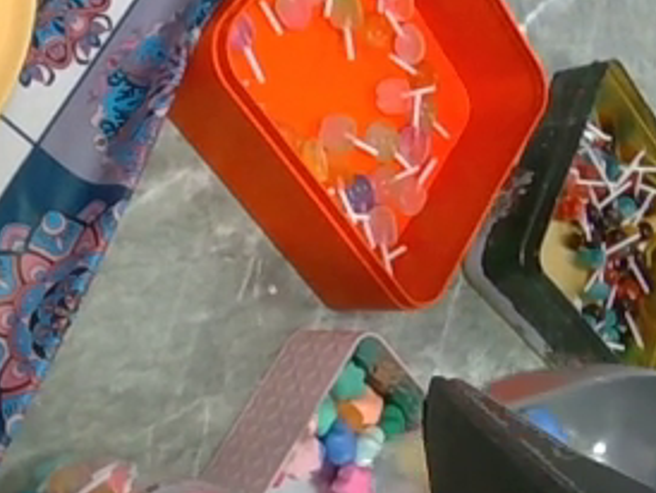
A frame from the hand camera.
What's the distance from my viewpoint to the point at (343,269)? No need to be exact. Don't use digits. four hundred seventy-six millimetres
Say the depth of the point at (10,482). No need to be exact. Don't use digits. three hundred eighty millimetres
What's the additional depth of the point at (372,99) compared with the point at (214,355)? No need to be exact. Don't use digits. eighty-three millimetres
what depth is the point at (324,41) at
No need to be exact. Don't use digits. five hundred eighteen millimetres
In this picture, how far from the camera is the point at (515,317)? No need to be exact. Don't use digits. six hundred twenty-one millimetres
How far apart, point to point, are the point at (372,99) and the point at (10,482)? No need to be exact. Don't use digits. two hundred ninety-one millimetres
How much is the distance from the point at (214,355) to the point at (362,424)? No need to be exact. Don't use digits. ninety-six millimetres
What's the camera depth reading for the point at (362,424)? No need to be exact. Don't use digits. five hundred four millimetres
